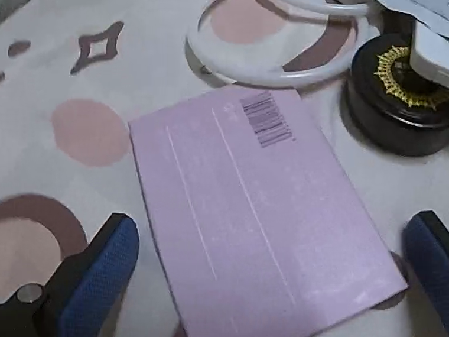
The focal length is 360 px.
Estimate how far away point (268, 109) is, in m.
0.138
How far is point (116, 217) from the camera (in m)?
0.104
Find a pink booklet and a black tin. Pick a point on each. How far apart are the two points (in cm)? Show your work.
Pink booklet: at (255, 204), depth ≈ 11.7 cm
Black tin: at (403, 109), depth ≈ 11.6 cm
Offset in the image plane ≈ 5.8 cm
Depth offset = 11.7 - 11.6 = 0.1 cm
Straight-line distance = sqrt(offset in the image plane^2 + depth offset^2) = sqrt(5.8^2 + 0.1^2) = 5.8 cm
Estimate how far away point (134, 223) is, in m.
0.109
